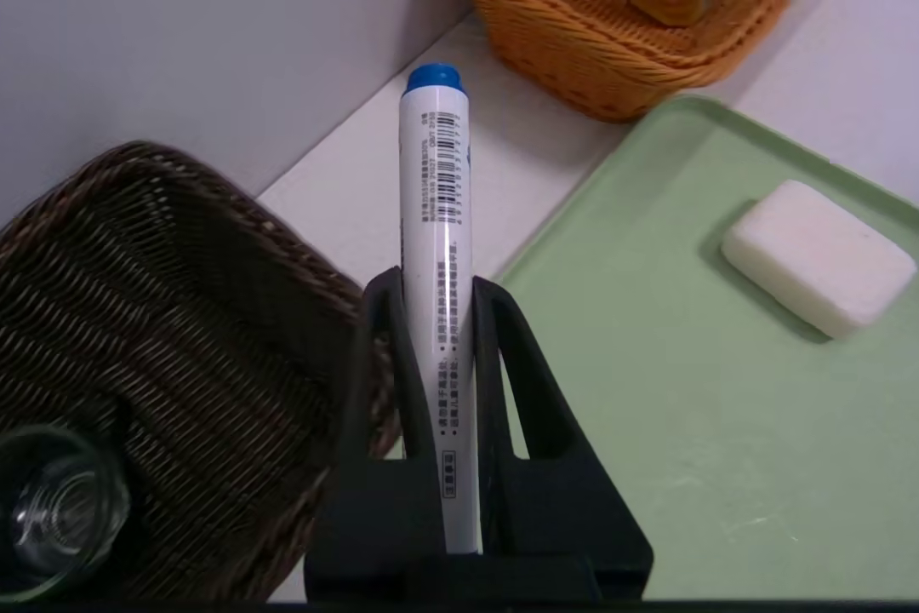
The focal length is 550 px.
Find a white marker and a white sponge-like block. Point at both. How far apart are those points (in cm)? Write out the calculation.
White marker: pixel (433, 133), depth ≈ 11.6 cm
White sponge-like block: pixel (812, 254), depth ≈ 30.6 cm
Offset in the image plane ≈ 22.8 cm
Depth offset = 30.6 − 11.6 = 19.0 cm
Total distance = √(offset in the image plane² + depth offset²) = √(22.8² + 19.0²) = 29.7 cm
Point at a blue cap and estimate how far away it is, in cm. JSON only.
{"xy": [445, 75], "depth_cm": 11.9}
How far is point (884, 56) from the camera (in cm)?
39.5
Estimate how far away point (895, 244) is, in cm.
30.5
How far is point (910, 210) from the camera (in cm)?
33.6
